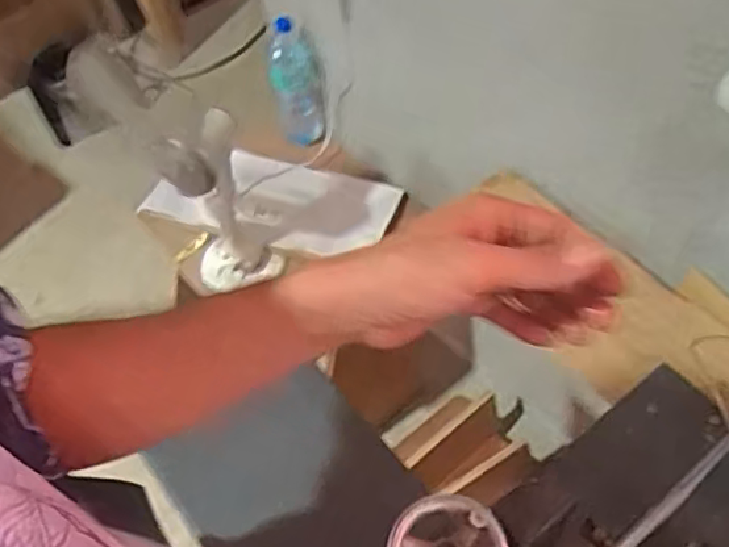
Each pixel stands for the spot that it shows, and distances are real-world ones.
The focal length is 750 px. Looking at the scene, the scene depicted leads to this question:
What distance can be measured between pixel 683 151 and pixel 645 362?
253 millimetres

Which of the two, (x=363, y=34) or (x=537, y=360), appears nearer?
(x=363, y=34)

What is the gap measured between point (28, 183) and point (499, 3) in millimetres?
1457

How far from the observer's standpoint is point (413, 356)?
1.55 m

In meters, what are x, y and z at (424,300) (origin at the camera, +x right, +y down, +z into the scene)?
(0.030, 0.014, 0.376)

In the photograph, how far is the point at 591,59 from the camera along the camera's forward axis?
3.321 feet

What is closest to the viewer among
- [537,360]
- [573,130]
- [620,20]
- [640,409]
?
[640,409]

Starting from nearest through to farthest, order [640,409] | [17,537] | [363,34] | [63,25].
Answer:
[17,537] < [640,409] < [363,34] < [63,25]

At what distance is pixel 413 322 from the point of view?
0.39 meters

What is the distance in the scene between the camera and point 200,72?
2.07 metres

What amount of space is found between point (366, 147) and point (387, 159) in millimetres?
49

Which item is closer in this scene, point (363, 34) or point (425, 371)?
point (363, 34)

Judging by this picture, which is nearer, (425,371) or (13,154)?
(425,371)

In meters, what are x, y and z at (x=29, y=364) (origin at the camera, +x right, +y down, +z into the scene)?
(-0.183, 0.050, 0.406)

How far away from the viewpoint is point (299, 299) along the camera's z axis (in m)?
0.40

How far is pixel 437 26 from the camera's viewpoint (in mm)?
1169

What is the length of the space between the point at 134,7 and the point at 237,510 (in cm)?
180.6

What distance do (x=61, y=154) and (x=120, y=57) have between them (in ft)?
1.05

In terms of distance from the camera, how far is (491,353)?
1.57 meters

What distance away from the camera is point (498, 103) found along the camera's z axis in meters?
1.21

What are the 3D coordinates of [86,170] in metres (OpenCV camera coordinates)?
(-0.760, -0.282, 2.035)

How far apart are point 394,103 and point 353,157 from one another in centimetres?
17.1

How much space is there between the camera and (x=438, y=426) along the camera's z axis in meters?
1.51
